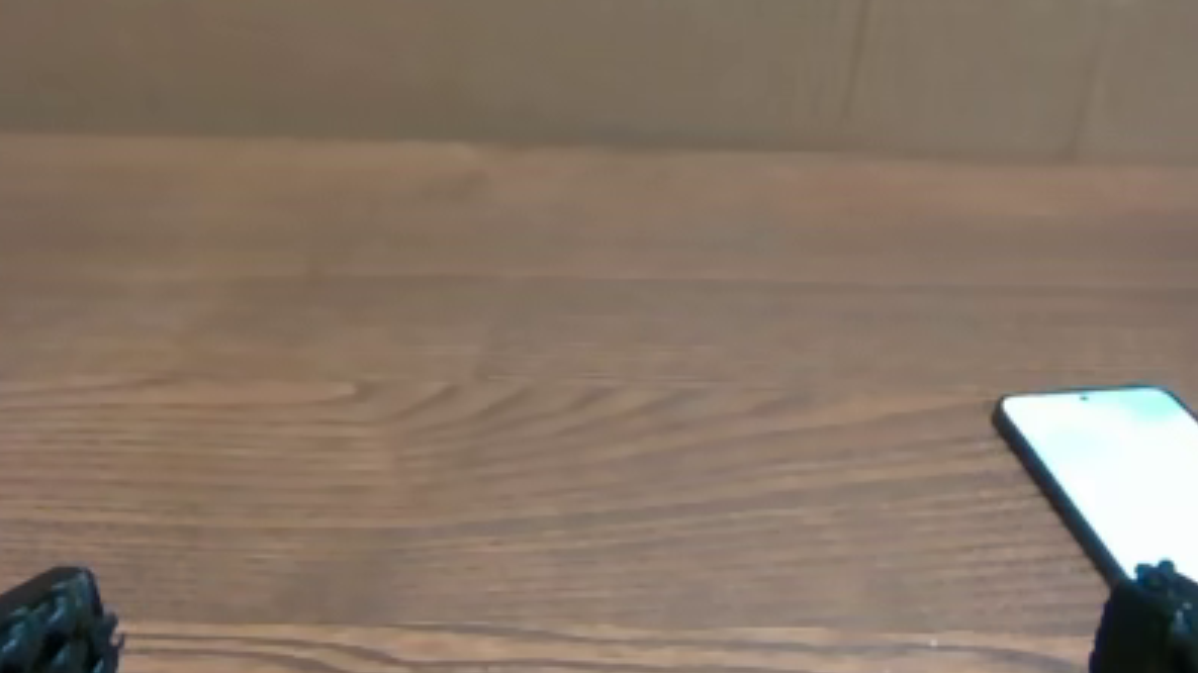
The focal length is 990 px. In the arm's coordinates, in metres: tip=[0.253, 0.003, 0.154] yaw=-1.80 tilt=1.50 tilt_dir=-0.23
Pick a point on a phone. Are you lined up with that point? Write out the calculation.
Phone: pixel (1154, 492)
Going straight down, the gripper lands: below the picture
Error right in the picture ≈ 0.203 m
Error up in the picture ≈ 0.194 m
Picture right, in the arm's axes = (cos(yaw), sin(yaw)) = (cos(-1.80), sin(-1.80)) = (-0.227, -0.974)
Picture up, in the arm's axes = (-sin(yaw), cos(yaw)) = (0.974, -0.227)
Move = error right * picture right + error up * picture up = 0.203 * (-0.227, -0.974) + 0.194 * (0.974, -0.227) = (0.143, -0.242) m
New position = tip + move = (0.253, 0.003) + (0.143, -0.242) = (0.396, -0.239) m
Length of the move = sqrt(0.143^2 + (-0.242)^2) = 0.281 m
Lined up (within 0.02 m)? 0.281 >= 0.02, so no
